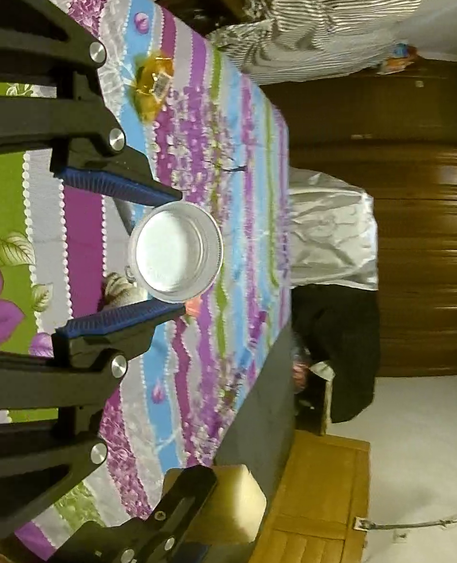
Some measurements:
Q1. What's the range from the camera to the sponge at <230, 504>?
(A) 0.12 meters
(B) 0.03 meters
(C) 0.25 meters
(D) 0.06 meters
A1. (A)

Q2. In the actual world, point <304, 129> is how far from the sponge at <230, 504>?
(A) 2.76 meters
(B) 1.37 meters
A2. (A)

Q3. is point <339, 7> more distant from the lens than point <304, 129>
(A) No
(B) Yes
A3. (A)

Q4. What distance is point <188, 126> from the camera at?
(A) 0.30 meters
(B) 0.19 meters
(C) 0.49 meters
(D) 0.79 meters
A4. (C)

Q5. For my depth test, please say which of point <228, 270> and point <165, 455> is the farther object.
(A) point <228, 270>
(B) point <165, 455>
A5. (A)

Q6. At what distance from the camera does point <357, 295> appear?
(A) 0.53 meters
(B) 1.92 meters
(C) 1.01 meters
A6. (B)

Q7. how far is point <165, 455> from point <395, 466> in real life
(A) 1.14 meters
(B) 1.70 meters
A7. (B)

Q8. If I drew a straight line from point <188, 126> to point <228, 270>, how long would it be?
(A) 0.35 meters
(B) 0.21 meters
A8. (A)

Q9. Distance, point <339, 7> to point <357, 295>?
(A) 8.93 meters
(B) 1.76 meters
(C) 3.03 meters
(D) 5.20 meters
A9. (B)

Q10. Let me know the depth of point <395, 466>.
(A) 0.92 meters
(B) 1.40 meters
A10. (B)

